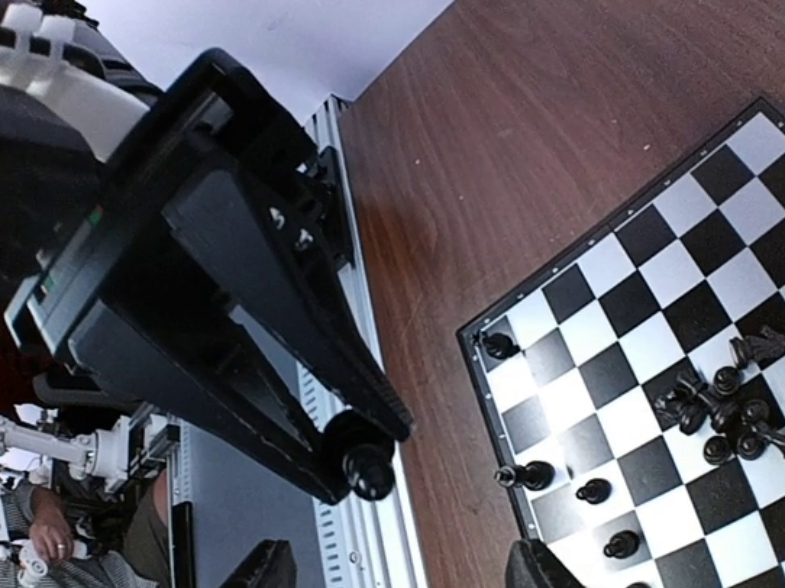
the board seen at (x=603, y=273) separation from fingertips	25.1 centimeters
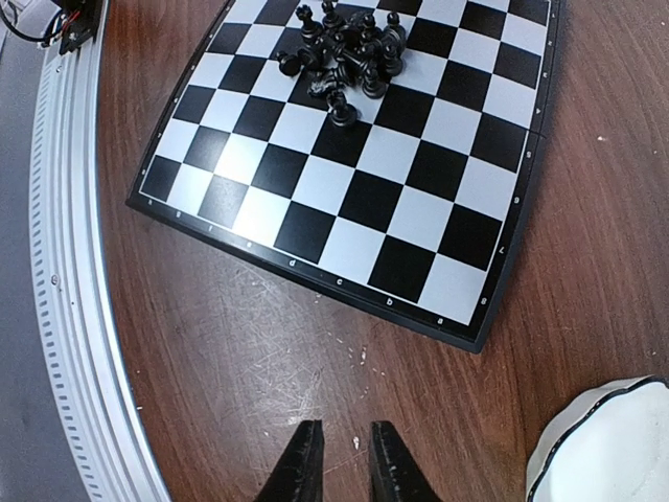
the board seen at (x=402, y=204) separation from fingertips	14.4 centimeters
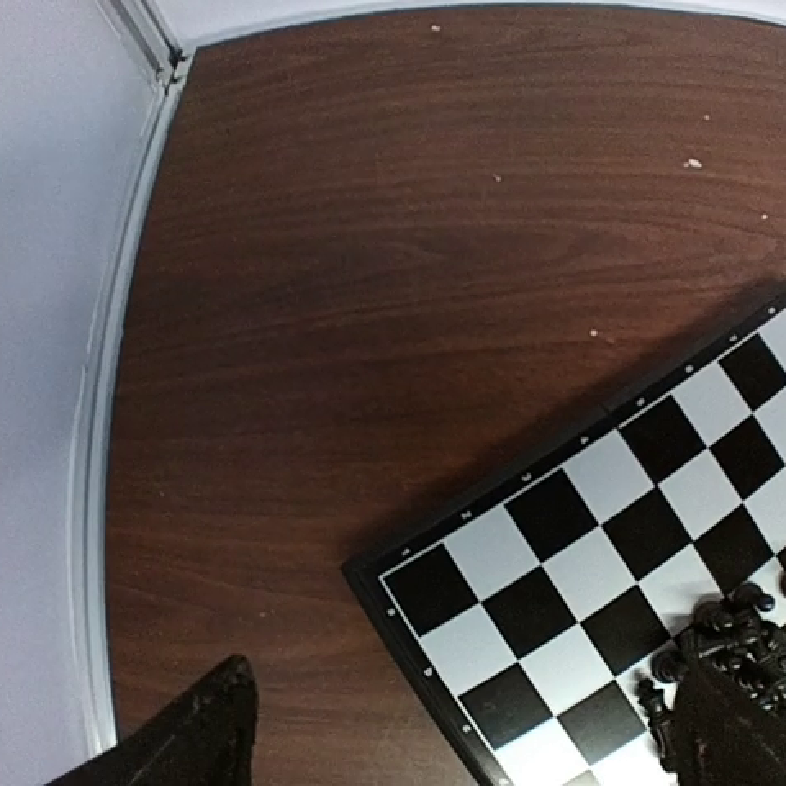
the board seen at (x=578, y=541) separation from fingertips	15.1 centimeters
